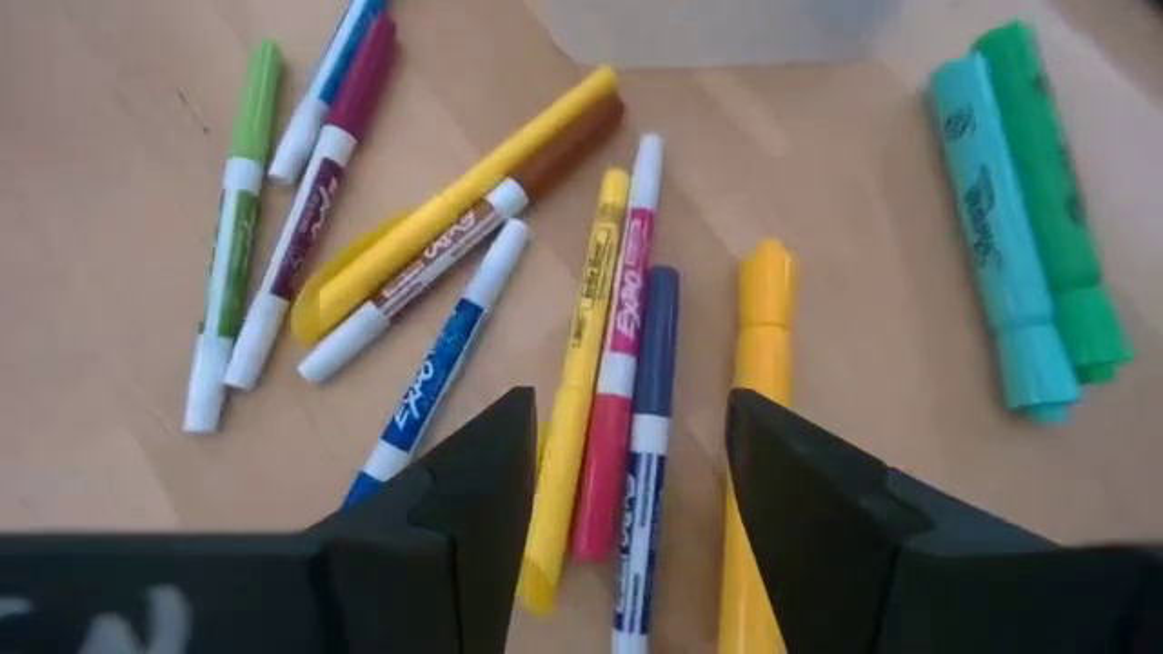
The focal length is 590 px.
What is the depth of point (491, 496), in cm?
7.0
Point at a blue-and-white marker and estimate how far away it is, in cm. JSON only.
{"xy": [660, 329], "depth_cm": 18.4}
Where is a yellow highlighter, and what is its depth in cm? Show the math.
Pixel: (547, 538)
Opposite edges: (534, 610), (612, 170)
Apparent size = sqrt((612 - 534)**2 + (610 - 170)**2) = 447 px
Physical size ~ 13.8 cm
Distance = focal length * physical size / apparent size = 590 * 13.8 / 447 = 18.2 cm
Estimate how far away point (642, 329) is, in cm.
18.4
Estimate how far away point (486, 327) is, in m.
0.192
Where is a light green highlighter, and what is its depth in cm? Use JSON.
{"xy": [260, 93], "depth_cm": 20.5}
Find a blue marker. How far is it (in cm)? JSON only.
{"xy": [449, 342], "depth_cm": 18.2}
